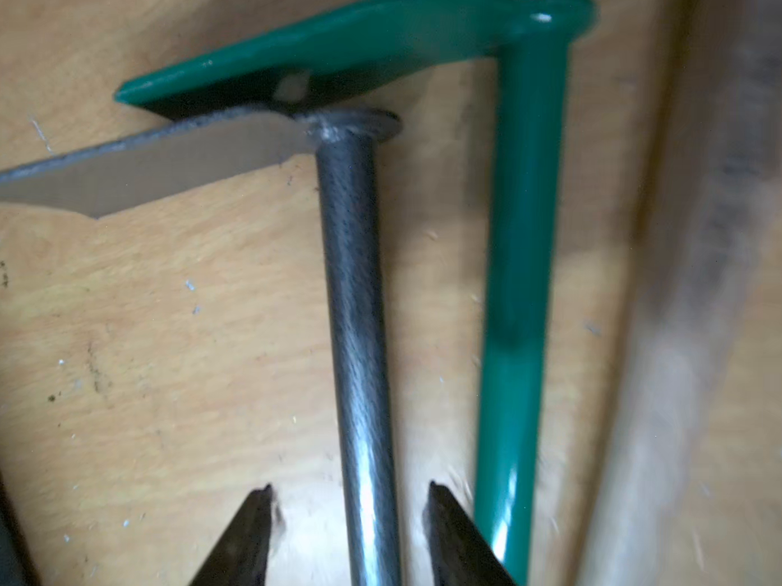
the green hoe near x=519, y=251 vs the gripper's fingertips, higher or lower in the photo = higher
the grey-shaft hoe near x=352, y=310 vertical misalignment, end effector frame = 0.03 meters up
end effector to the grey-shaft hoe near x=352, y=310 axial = 0.05 meters
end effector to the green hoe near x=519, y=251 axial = 0.05 meters
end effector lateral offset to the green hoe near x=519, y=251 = 0.06 meters right
